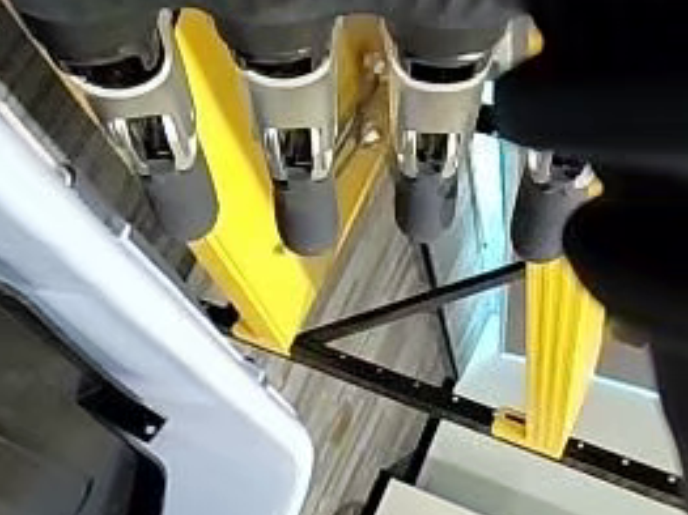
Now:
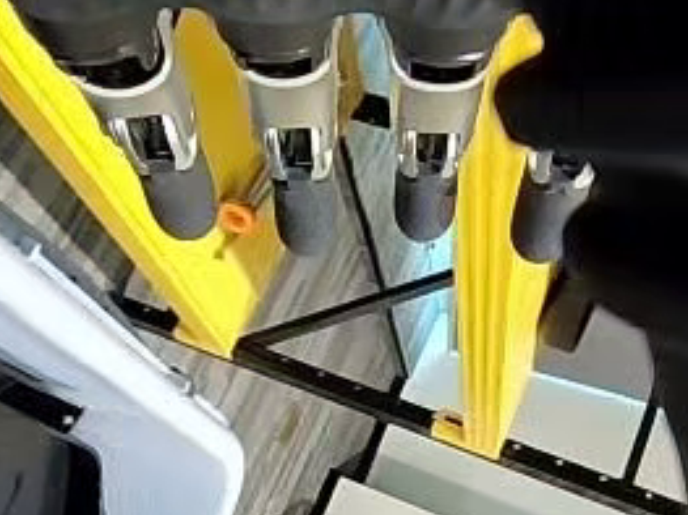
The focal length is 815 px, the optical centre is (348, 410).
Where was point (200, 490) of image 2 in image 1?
[270, 483]
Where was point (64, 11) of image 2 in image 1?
on the gripper
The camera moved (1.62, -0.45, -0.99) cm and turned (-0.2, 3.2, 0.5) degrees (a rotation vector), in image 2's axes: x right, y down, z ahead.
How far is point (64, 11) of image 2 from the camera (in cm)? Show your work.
In image 1: it moves with the camera, so can't triangulate
Depth by eye ≈ 9.8 cm
